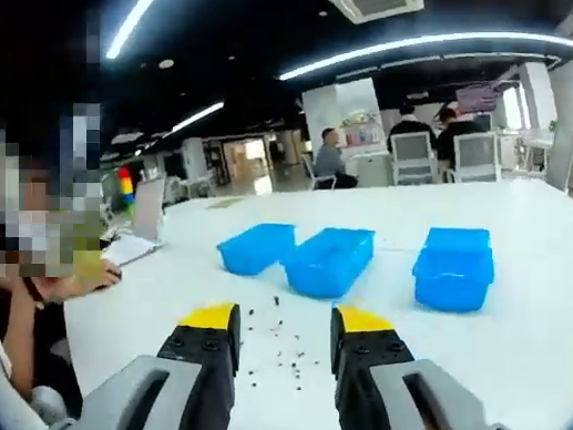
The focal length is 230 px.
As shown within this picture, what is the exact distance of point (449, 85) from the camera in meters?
3.65

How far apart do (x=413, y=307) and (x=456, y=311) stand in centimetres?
6.5

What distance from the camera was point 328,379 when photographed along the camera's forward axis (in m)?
0.21

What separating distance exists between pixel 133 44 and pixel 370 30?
315.7cm

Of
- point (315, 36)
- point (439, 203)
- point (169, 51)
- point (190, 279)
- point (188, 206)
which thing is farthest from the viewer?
point (315, 36)

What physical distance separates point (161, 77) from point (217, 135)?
1972 millimetres

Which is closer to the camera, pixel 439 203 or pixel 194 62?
pixel 439 203

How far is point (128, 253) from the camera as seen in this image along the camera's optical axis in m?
0.70

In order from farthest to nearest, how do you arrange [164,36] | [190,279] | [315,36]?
[315,36]
[164,36]
[190,279]

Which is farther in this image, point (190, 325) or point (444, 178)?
point (444, 178)

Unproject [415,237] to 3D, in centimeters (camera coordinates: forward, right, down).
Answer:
(48.4, 29.7, 5.7)

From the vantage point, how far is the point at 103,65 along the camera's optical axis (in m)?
1.86

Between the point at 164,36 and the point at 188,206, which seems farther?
the point at 164,36

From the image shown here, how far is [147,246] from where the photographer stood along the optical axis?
0.73 metres

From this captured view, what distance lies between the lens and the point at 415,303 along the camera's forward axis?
0.946 feet

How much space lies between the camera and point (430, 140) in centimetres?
211.4

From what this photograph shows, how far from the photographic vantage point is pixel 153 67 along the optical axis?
2.44 m

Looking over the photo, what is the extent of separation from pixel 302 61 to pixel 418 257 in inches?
158.93

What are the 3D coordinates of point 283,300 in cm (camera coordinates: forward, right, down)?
(37.4, -0.5, 14.4)

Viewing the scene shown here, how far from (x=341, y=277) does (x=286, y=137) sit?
465.8 centimetres

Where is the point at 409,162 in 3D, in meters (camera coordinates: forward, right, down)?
(2.302, 1.371, -0.563)

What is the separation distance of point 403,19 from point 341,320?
3.61 meters

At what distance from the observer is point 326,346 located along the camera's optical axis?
0.849 feet
